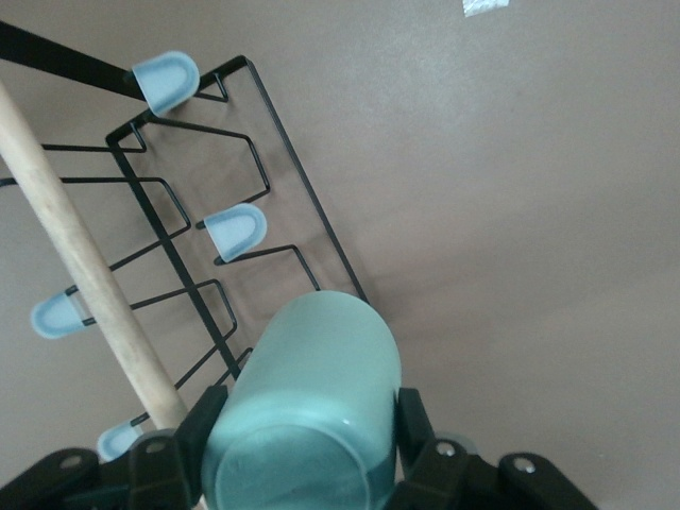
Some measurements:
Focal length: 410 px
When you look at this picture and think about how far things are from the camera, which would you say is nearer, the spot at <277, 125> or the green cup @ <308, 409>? The green cup @ <308, 409>
